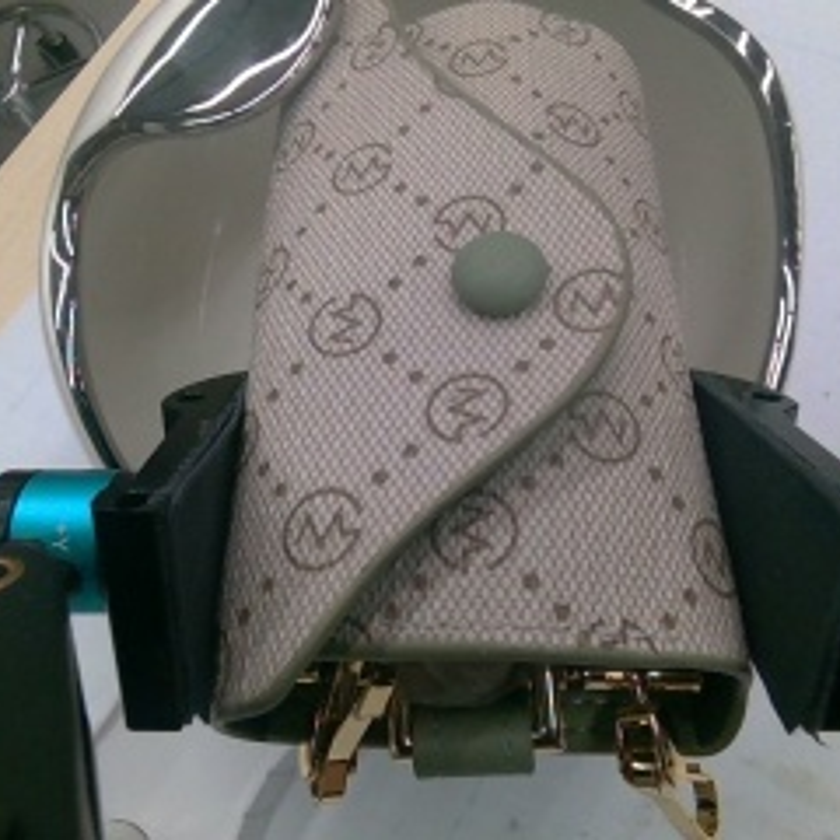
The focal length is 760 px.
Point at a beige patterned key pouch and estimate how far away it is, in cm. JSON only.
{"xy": [481, 579], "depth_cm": 6.8}
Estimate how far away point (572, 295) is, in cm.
7.5
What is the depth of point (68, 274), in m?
0.117
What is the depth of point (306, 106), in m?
0.100
